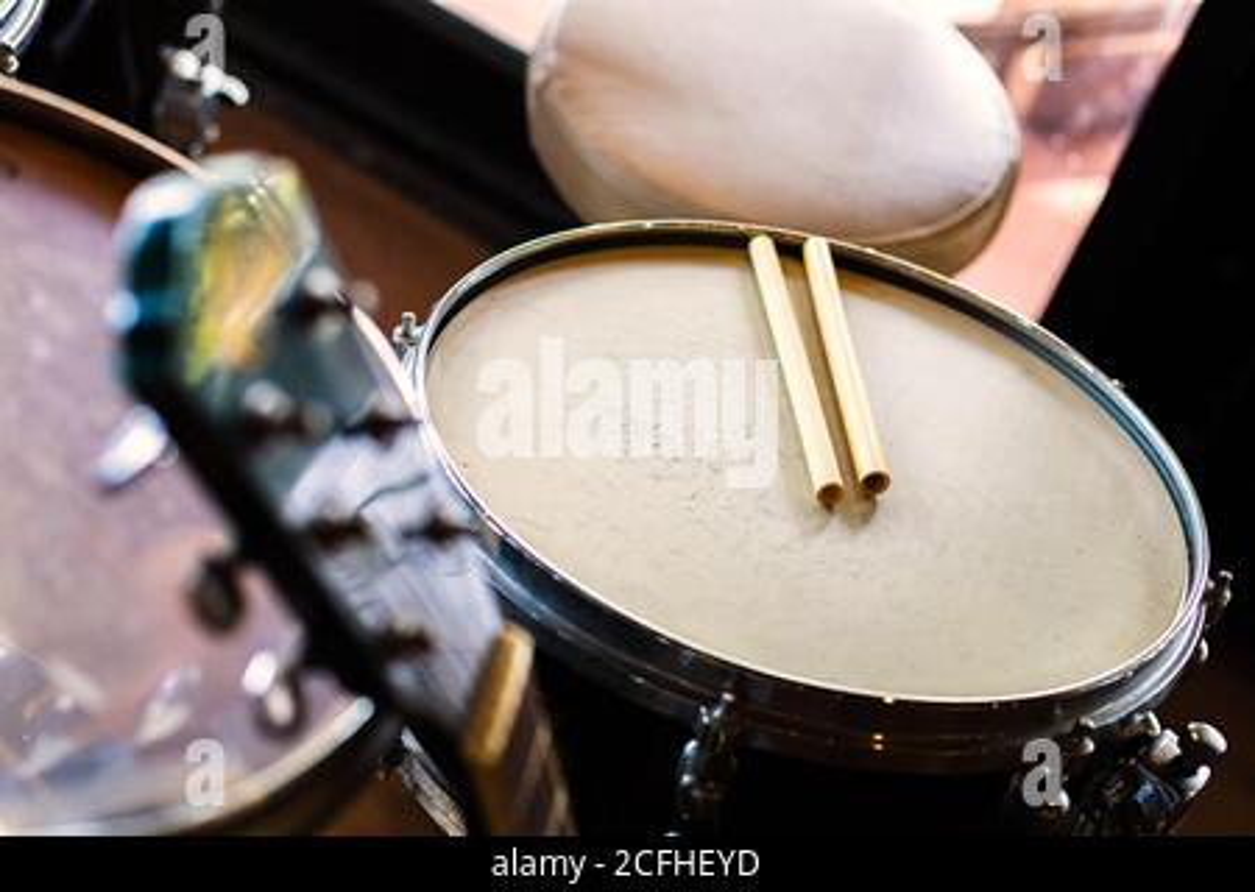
Report the point-to-point distance between the wooden drumstick seen at [799, 374] and the chrome drum hoop seen at [796, 701]. A rough figure will do. Reply in plain English.
Answer:
approx 20 cm
Report the point-to-point distance between the pair of drumsticks seen at [835, 366] and the snare drum seen at [796, 586]. A rough figure will do. Reply in plain English.
Answer:
approx 14 cm
Report the point-to-point distance between point [1133, 714] and point [1036, 497]. A rough figure will do. Reply in plain English.
Answer:
approx 12 cm
Report the point-to-point distance between point [799, 609] and point [230, 489]. A rough figure will do. Reply in plain English.
Answer:
approx 38 cm
Need the closer of the chrome drum hoop seen at [796, 701] and the pair of drumsticks seen at [835, 366] to the camera. Reply in plain English.
Answer:
the chrome drum hoop
depth from camera for the wooden drumstick seen at [799, 374]
A rough figure will do. Reply in plain English.
Answer:
Around 116 cm.
Between point [1133, 714] and point [230, 489], which is at greater depth? Reply in plain English.
Answer:
Point [1133, 714], by depth.
